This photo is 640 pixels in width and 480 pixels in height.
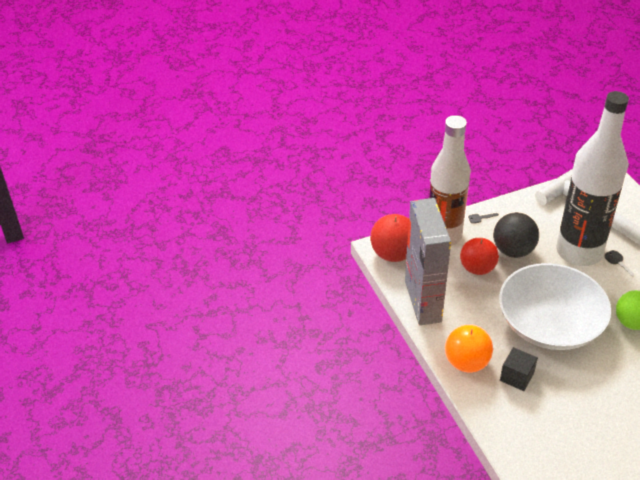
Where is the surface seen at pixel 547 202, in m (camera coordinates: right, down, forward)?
(0.384, -0.063, 1.597)

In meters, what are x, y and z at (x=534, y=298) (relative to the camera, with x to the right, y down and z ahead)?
(0.329, 0.090, 1.449)

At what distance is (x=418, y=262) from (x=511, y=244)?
0.194 m

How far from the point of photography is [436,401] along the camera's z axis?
2058 mm

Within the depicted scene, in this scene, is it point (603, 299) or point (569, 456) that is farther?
point (603, 299)

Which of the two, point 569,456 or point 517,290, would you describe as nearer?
point 569,456

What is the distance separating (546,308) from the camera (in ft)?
4.717

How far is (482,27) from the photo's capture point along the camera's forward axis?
3.115 metres

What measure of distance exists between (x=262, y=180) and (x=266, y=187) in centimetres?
3.2

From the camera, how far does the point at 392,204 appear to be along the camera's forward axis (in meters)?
2.510

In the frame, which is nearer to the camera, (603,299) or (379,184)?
(603,299)

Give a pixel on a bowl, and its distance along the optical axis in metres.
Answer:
(554,306), 1.440 metres

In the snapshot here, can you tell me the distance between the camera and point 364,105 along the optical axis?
2822 mm

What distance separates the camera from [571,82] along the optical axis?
2888 millimetres

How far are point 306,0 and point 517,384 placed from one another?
220.5 centimetres

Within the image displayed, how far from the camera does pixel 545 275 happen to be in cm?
145.2

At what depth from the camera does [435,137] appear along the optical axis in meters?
2.709

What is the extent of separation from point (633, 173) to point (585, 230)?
1.228m

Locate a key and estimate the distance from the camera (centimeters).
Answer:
(617, 259), 151.0 centimeters
